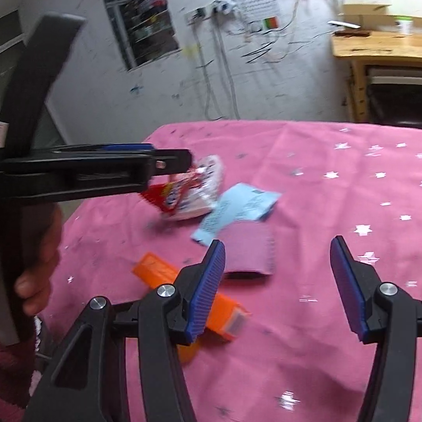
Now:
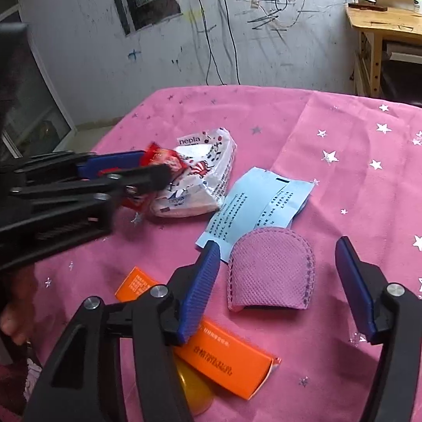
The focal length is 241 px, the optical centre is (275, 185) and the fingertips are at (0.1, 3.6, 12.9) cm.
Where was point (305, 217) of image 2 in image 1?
[273, 216]
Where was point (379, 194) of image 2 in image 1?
[333, 197]
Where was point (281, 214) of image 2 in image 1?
[252, 213]
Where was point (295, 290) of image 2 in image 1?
[259, 260]
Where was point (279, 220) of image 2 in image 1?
[252, 217]
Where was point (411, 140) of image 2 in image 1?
[366, 153]
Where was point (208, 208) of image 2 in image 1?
[203, 210]
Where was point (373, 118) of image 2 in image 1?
[335, 139]
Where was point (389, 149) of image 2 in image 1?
[346, 161]
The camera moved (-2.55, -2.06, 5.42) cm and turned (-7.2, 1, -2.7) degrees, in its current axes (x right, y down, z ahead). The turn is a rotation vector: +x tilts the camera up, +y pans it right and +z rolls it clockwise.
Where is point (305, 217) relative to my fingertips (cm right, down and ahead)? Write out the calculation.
Match in image 1: (273, 216)
Lens distortion: small
Corrected for the turn = (273, 216) rotated by (7.2, -1, 2.7) degrees = (268, 185)
Parallax in x = 268 - 305 = -37 px
Pixels from centre = 268 - 275 = -7 px
Depth = (focal length · move right - pixels from centre · move ahead) / parallax = (241 · (-2.55) - (-7) · 5.42) / (-37) = (-614.55 - (-37.94)) / (-37) = -576.61 / (-37) = 15.6 cm
Right of the camera = (x - centre x) · depth / focal length = (305 - 275) · 15.6 / 241 = 1.9 cm
Down from the camera = (y - centre y) · depth / focal length = (217 - 185) · 15.6 / 241 = 2.1 cm
Offset = (right, down, depth) - fingertips = (1.9, 2.1, 15.6) - (0.1, 3.6, 12.9) = (1.8, -1.5, 2.7) cm
Between the fingers? no
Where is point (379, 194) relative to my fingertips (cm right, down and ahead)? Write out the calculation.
Match in image 1: (333, 197)
Lens distortion: too large to triangulate
Depth by eye ≈ 15.7 cm
Right of the camera ≈ 7.3 cm
Down from the camera ≈ 0.7 cm
Offset = (right, down, depth) - fingertips = (7.3, 0.7, 15.7) - (0.1, 3.6, 12.9) = (7.2, -2.9, 2.8) cm
Between the fingers? no
